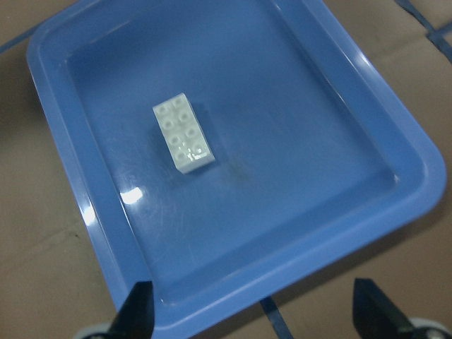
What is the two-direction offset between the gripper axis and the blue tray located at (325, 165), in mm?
Shift 70 mm to the right and 51 mm up.
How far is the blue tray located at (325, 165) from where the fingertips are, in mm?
Close to 148 mm.
